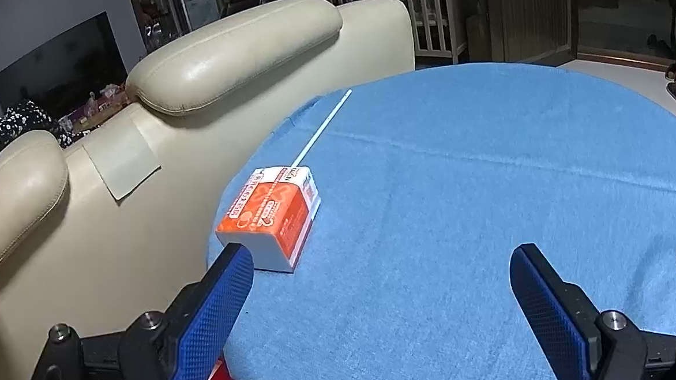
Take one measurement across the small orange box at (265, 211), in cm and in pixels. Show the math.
Physical size ≈ 10.5 cm
Endpoints: (235, 199), (310, 229)
Apparent size = √((310 − 235)² + (229 − 199)²) = 81 px
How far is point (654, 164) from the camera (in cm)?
44.1
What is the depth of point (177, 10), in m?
3.62
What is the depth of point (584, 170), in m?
0.47
